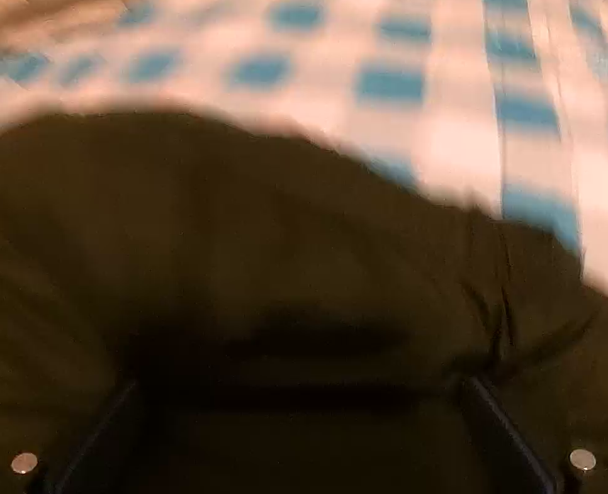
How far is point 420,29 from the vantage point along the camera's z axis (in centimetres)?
34.7

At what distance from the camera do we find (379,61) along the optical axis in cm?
32.0

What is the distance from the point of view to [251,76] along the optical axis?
0.32 m

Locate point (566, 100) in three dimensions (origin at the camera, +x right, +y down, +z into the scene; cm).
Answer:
(23.4, -13.7, 27.4)

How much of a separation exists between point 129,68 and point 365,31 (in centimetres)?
25.2

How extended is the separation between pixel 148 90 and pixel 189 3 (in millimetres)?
186

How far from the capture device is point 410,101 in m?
0.28

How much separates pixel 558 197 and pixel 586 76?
0.19m

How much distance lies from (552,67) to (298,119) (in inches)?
10.54

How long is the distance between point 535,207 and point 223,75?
0.28 m

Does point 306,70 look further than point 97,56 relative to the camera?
No

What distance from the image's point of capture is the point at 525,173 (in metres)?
0.23

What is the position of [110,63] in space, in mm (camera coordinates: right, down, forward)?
(-222, -217, 374)

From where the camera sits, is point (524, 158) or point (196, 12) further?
point (196, 12)

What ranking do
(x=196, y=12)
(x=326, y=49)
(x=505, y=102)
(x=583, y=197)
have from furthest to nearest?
(x=196, y=12), (x=326, y=49), (x=505, y=102), (x=583, y=197)

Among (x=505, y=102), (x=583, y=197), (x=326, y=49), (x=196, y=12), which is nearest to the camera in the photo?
(x=583, y=197)

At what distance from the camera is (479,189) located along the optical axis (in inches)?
9.07

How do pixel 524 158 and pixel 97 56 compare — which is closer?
pixel 524 158

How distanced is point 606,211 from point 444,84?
167mm

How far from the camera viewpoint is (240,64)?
32.9 centimetres

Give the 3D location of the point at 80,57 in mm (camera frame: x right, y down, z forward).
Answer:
(-281, -246, 391)

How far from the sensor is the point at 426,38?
339mm

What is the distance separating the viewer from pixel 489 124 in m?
0.26
